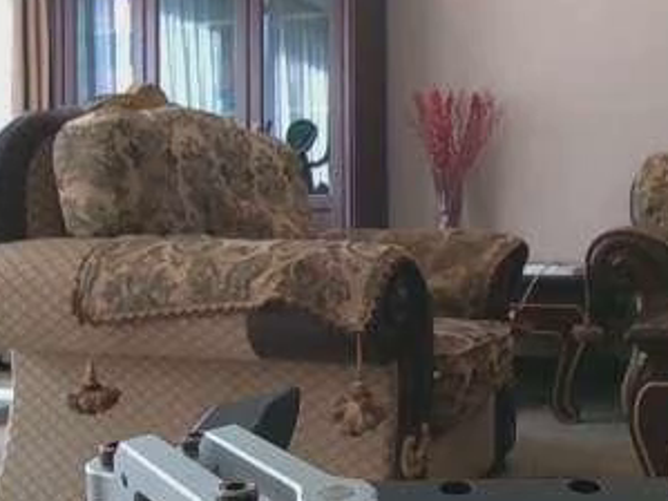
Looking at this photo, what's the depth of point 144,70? Approximately 391.2cm.
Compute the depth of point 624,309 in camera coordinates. 273.3cm from the camera.
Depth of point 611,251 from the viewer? I'd estimate 272.2cm.
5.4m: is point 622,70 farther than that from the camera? no
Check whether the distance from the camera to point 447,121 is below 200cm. no
